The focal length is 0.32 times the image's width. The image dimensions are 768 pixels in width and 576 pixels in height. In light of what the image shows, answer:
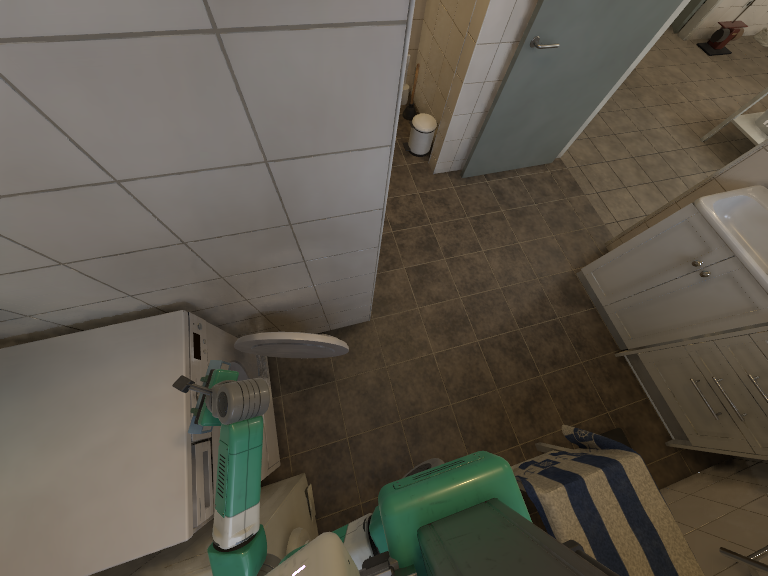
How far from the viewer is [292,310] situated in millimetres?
1253

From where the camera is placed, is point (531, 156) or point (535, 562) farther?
point (531, 156)

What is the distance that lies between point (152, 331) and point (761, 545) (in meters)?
2.31

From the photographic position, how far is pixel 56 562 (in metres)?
0.62

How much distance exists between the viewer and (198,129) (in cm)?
43.5

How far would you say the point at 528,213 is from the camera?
224.2 centimetres

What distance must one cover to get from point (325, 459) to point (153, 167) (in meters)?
1.50

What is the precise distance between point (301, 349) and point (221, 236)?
0.61m

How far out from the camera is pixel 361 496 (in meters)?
1.42

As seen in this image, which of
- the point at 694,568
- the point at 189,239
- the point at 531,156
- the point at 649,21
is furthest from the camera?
the point at 531,156

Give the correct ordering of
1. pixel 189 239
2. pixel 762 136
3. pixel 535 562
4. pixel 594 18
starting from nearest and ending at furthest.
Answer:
pixel 535 562 < pixel 189 239 < pixel 594 18 < pixel 762 136

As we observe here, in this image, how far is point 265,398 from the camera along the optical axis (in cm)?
52.1

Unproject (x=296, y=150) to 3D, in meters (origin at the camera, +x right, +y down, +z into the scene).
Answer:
(-0.164, -0.258, 0.516)

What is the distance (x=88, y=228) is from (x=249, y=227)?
290mm

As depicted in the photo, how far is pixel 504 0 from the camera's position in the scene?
133.2 cm

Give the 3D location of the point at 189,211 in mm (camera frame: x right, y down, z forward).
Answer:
(-409, -161, 578)

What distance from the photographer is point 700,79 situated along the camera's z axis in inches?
128.11

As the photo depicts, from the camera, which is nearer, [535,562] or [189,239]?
[535,562]

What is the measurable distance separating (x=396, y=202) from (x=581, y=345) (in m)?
1.65

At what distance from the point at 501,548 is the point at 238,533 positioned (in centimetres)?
46.1

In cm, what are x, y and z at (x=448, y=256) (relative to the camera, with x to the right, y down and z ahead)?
(47.4, -23.1, 202.0)

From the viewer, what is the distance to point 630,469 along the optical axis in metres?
1.02
